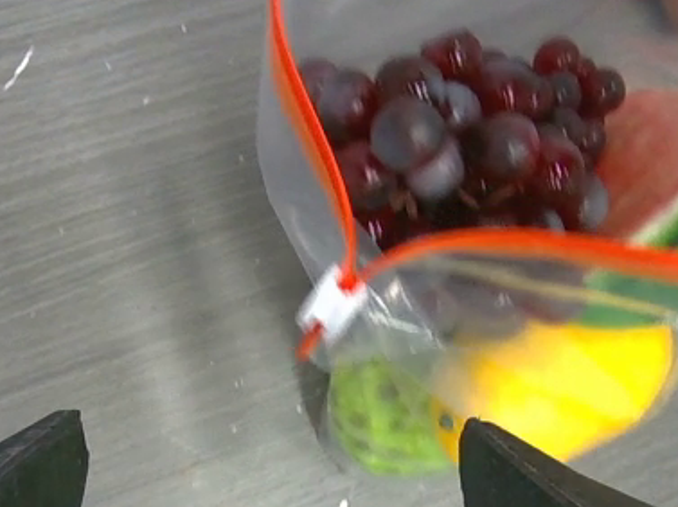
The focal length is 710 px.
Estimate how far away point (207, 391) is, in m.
0.351
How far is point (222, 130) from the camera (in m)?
0.356
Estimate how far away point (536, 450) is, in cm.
12.2
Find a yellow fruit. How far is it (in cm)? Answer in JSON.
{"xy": [562, 387], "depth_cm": 24.6}
